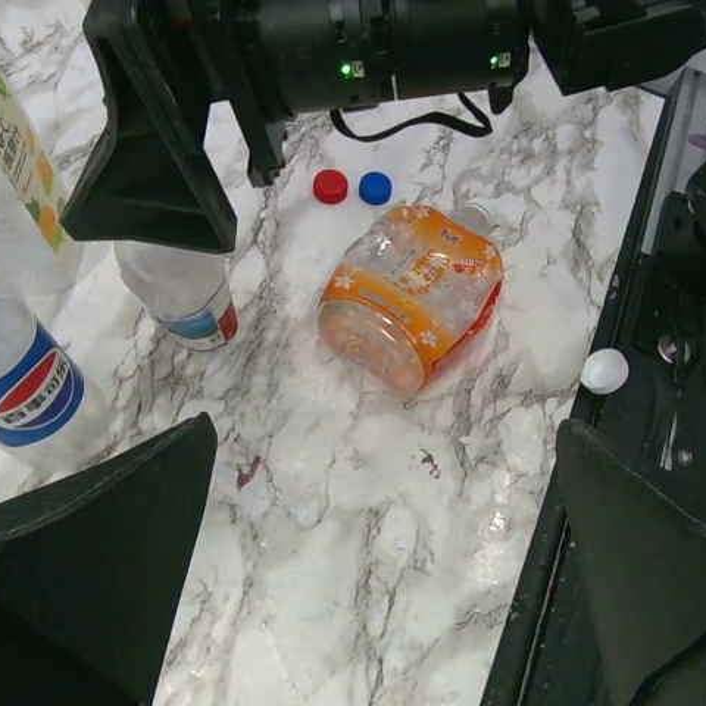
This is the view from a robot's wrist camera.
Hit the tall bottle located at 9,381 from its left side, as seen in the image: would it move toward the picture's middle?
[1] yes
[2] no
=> [1] yes
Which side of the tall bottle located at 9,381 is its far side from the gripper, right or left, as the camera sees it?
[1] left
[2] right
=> [1] left
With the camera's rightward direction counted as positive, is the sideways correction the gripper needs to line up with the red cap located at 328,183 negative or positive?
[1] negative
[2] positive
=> [1] negative
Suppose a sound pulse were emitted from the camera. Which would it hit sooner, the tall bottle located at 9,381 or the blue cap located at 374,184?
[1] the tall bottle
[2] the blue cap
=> [1] the tall bottle
